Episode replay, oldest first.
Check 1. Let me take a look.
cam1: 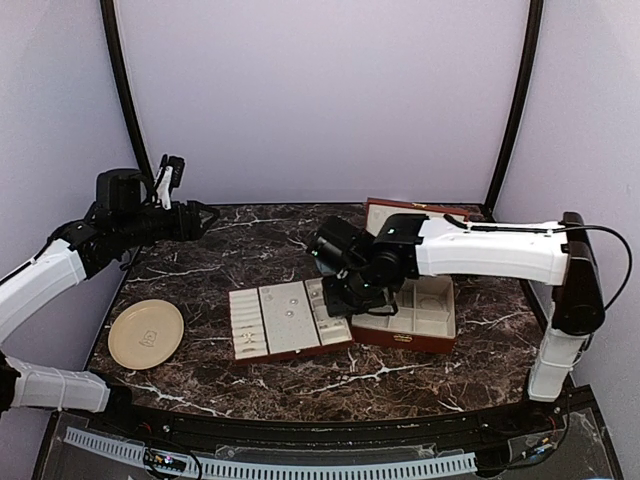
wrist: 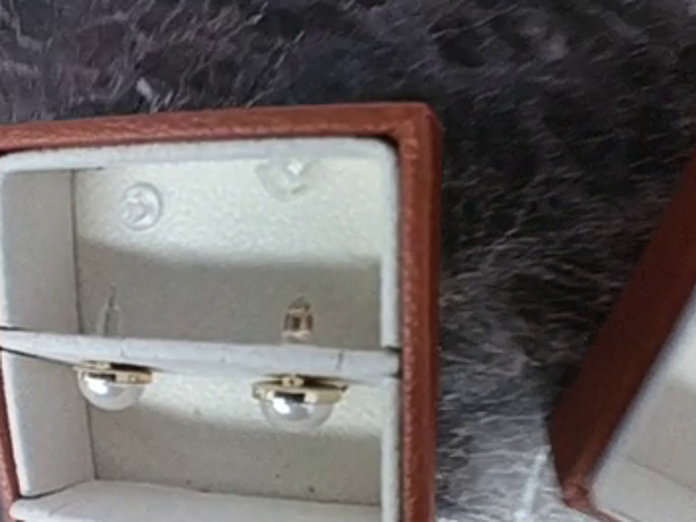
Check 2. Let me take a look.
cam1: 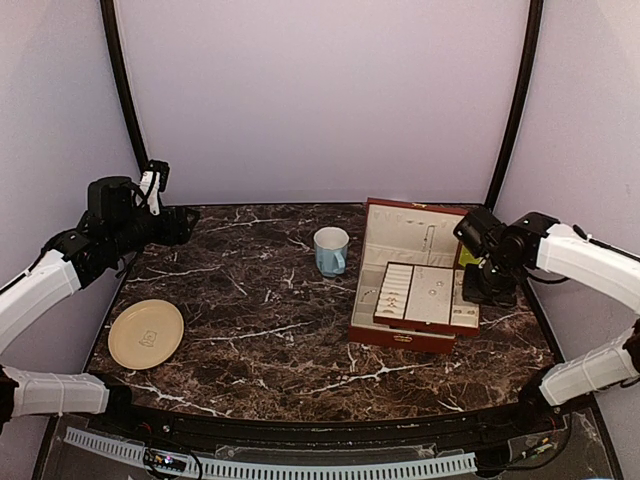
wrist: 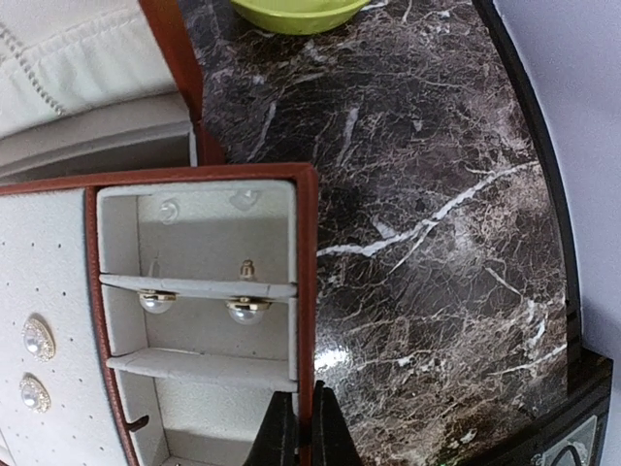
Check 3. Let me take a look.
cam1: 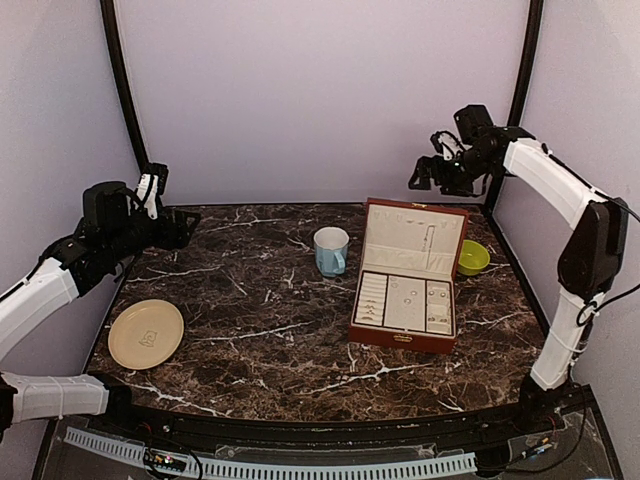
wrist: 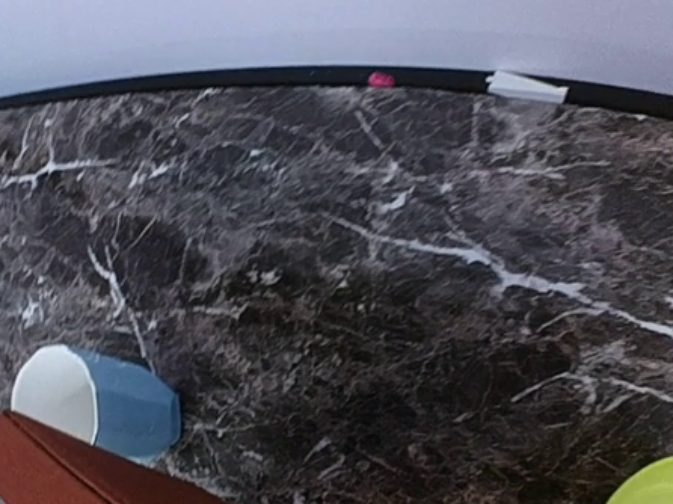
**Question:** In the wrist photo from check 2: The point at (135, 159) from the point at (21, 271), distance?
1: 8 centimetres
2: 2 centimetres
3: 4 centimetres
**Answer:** 1

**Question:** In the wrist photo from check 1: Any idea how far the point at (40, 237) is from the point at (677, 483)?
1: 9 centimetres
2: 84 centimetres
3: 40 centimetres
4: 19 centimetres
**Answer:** 4

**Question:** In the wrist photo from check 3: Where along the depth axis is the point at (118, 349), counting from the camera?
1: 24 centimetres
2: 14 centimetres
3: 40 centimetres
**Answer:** 3

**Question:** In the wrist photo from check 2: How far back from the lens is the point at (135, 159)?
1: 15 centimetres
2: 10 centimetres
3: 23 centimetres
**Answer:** 1

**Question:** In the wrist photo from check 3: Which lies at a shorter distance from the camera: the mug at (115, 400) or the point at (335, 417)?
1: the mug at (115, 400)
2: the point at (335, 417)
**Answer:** 1

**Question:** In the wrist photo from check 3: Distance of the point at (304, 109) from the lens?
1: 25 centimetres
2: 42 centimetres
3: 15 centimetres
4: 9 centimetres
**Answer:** 2

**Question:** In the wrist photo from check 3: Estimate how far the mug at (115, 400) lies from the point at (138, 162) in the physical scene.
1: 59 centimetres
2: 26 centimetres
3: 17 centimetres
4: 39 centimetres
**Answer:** 2

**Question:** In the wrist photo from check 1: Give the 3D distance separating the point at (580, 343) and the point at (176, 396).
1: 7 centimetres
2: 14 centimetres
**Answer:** 2

